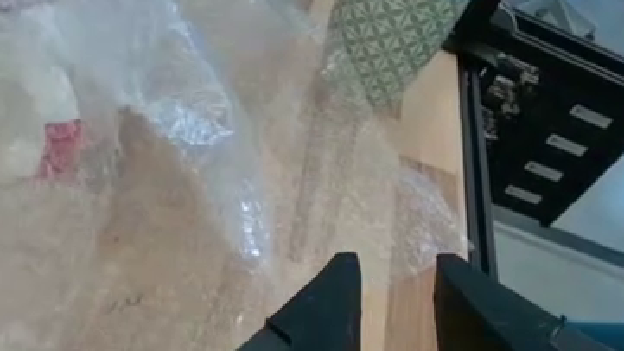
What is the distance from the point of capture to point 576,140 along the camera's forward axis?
595 mm

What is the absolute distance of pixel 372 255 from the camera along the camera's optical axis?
12.59 inches

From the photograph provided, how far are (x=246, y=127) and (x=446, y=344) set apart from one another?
0.886 ft

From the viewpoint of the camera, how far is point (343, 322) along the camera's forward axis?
74mm

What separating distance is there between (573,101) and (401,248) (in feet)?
1.146

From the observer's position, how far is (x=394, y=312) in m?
0.297

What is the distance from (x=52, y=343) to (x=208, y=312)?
0.213 ft

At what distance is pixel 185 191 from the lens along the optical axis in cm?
30.0

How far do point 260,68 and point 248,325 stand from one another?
197mm

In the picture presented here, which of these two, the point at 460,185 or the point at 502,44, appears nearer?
the point at 460,185

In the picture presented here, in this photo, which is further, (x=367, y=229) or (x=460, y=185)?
(x=460, y=185)

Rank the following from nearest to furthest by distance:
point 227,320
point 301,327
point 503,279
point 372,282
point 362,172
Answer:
point 301,327 → point 227,320 → point 372,282 → point 362,172 → point 503,279

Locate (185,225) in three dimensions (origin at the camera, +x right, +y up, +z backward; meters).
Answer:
(-0.064, -0.026, -0.292)

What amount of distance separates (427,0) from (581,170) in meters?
0.374

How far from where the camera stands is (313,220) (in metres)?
0.323

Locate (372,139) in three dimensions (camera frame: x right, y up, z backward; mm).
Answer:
(43, 25, -391)

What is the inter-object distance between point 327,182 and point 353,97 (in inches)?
3.40

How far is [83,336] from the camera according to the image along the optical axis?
238 mm

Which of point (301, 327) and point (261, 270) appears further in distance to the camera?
point (261, 270)

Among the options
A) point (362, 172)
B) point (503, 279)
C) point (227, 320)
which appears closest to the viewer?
point (227, 320)

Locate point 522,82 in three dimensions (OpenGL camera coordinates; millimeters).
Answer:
(221, 98, -574)

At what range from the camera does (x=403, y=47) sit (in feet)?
1.193

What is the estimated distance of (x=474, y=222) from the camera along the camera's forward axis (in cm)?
36.7
